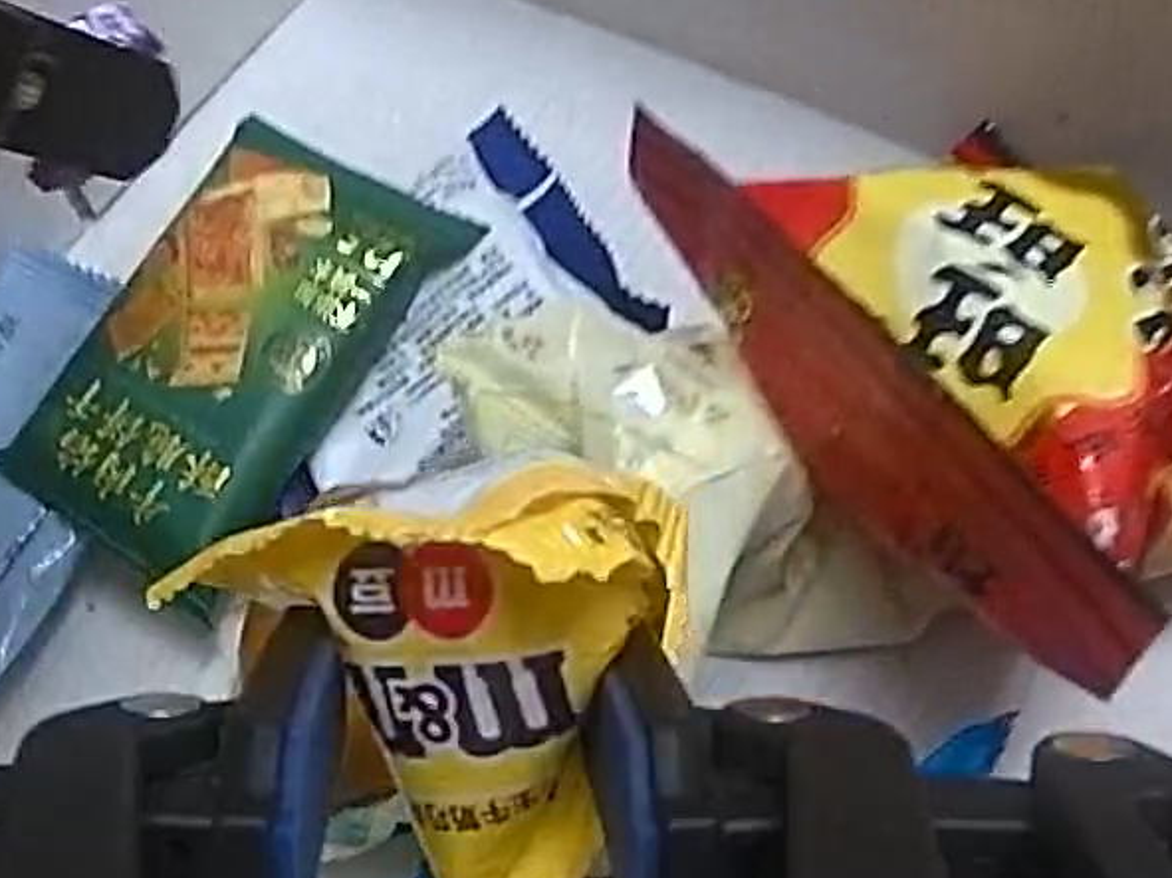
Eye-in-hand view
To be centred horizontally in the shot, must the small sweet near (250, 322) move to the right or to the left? right
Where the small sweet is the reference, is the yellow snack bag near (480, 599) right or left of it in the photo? right
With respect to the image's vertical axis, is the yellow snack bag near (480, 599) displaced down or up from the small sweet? down
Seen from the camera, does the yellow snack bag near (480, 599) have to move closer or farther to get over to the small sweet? farther
